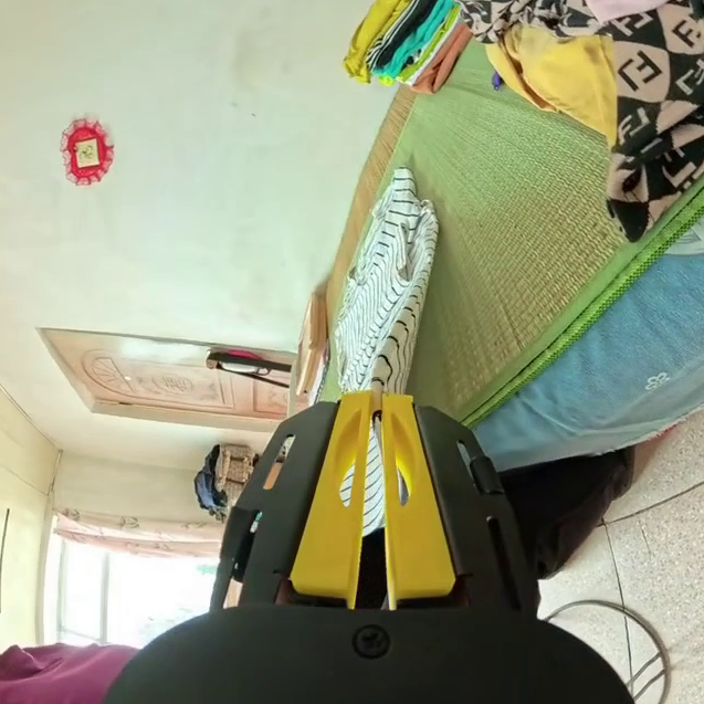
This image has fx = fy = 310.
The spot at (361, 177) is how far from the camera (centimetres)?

112.0 cm.

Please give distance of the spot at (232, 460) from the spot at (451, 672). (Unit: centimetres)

310.5 cm.

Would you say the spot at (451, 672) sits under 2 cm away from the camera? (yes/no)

No.

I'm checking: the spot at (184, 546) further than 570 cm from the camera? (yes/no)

No.

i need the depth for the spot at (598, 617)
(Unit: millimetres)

423 mm.

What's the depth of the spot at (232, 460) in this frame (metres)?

2.736 m.

